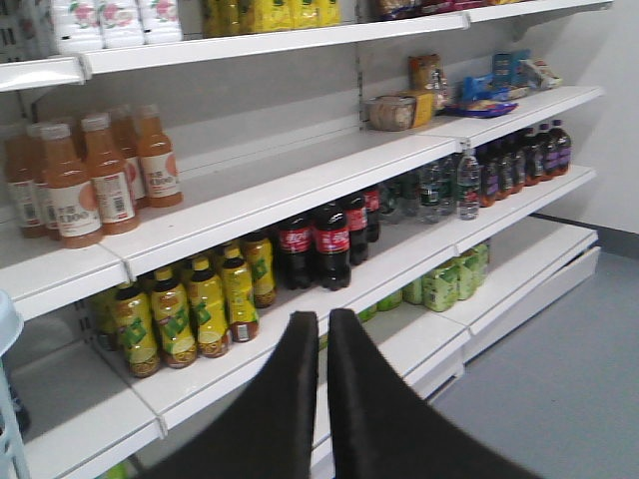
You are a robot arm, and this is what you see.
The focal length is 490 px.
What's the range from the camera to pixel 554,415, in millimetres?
approx. 1343 millimetres
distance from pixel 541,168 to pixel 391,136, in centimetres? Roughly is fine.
approx. 70 centimetres
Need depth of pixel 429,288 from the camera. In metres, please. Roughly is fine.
approx. 1.52 metres
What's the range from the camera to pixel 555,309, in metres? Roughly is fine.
approx. 1.80 metres
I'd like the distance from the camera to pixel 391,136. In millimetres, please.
approx. 1397 millimetres
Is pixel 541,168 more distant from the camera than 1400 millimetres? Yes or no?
yes
